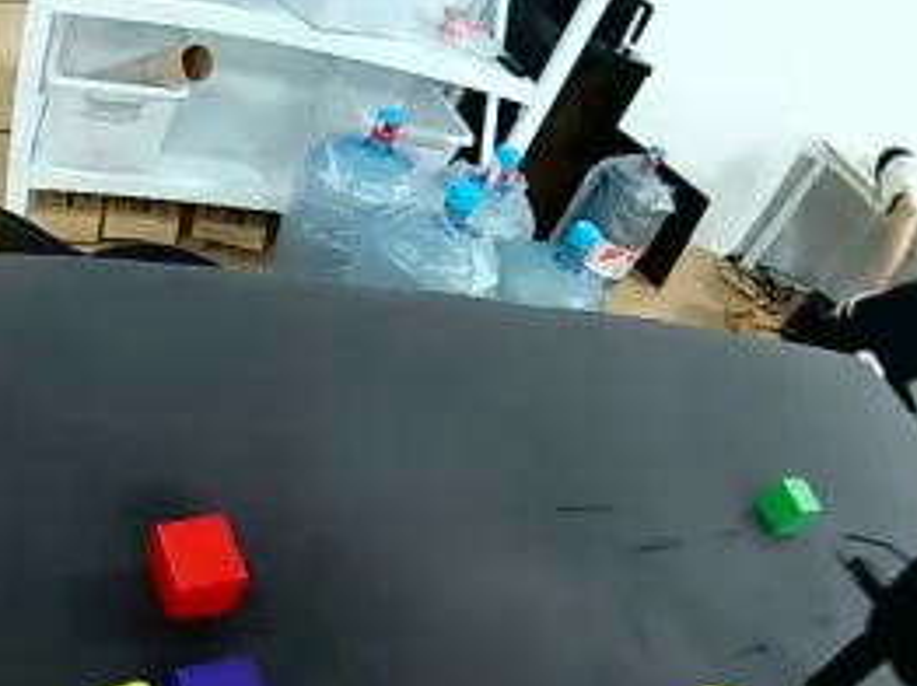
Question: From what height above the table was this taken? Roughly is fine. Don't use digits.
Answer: eleven inches

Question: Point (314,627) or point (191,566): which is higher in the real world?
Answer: point (191,566)

